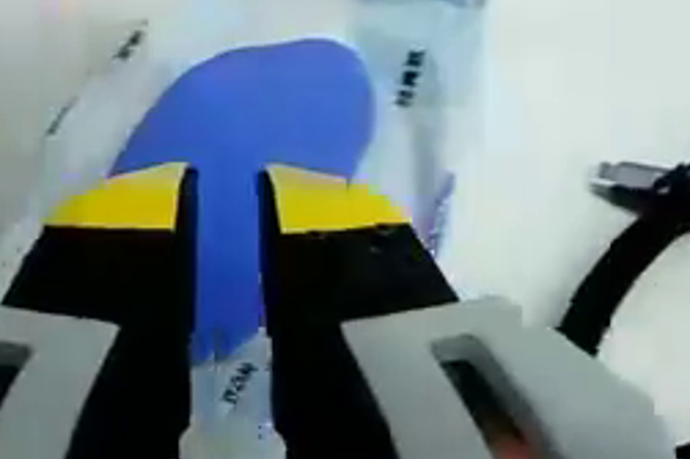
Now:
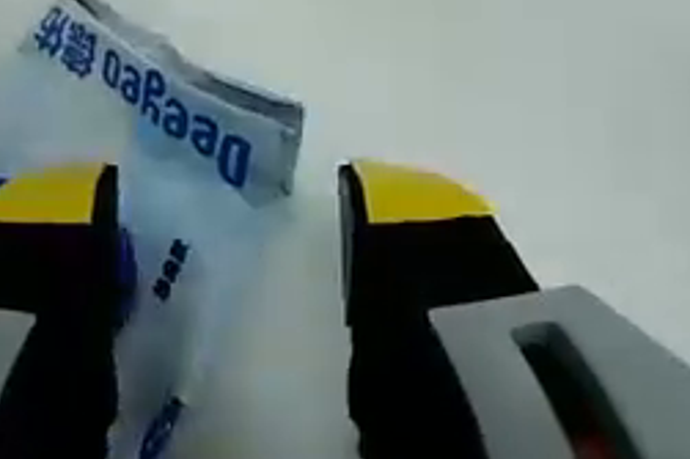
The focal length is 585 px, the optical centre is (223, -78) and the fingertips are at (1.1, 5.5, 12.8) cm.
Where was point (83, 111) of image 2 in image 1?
out of view
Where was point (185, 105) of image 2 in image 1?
out of view
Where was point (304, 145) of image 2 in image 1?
out of view
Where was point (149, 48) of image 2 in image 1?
out of view
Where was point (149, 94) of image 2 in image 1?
out of view
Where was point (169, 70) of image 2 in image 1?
out of view
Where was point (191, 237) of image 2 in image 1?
[423, 44]
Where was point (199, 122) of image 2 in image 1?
out of view
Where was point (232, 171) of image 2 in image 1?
out of view
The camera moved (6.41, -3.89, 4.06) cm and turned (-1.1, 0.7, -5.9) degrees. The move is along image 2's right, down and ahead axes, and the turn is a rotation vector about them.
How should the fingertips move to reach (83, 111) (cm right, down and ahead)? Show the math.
Same point in image 1: out of view, so can't triangulate
Depth ≈ 16.6 cm
Right of the camera ≈ -4.2 cm
Down from the camera ≈ 5.7 cm
Offset = (right, down, depth) - fingertips = (-4.2, 5.7, 16.6) - (1.1, 5.5, 12.8) = (-5.3, 0.2, 3.8) cm
Between the fingers? no
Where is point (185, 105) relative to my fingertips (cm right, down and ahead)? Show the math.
Same point in image 1: out of view, so can't triangulate
Depth ≈ 14.8 cm
Right of the camera ≈ -1.0 cm
Down from the camera ≈ 4.8 cm
Offset = (right, down, depth) - fingertips = (-1.0, 4.8, 14.8) - (1.1, 5.5, 12.8) = (-2.1, -0.7, 2.0) cm
Between the fingers? no
